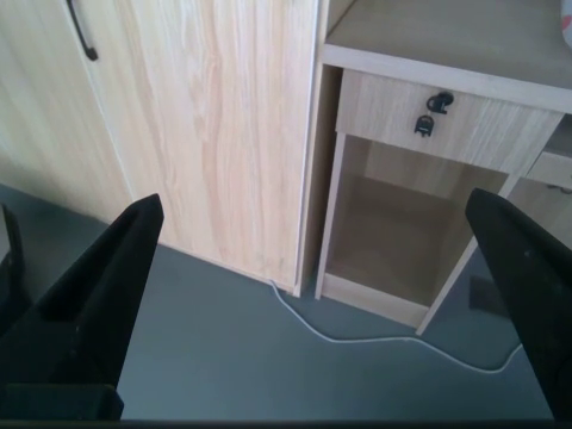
| closer: point (2,25) or point (16,227) | point (2,25) |
| depth to point (274,333) (millimetres) | 912 |
| point-to-point distance point (283,53)–point (302,191) (millimetres) | 240 |
